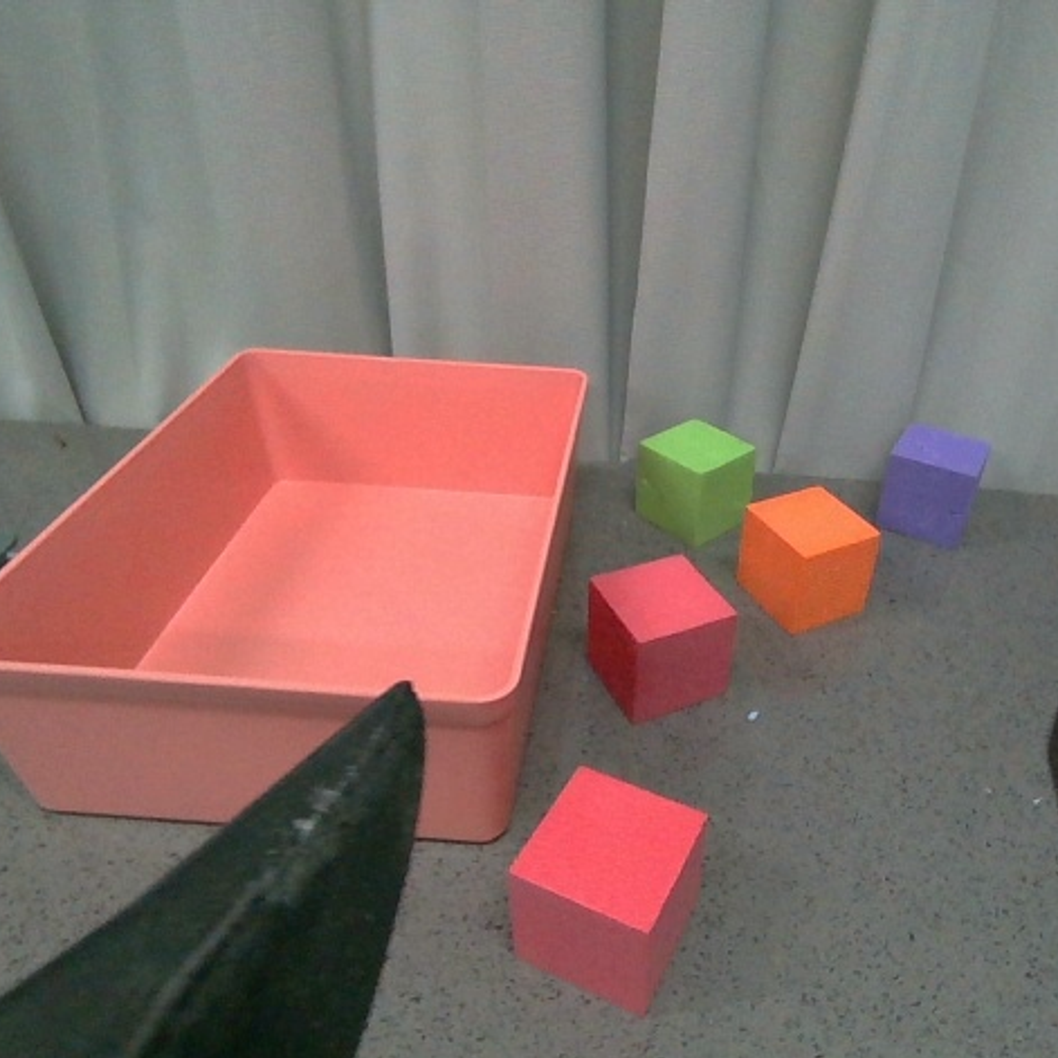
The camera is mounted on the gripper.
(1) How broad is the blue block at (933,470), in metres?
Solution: 0.062
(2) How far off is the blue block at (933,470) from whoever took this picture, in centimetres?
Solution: 62.8
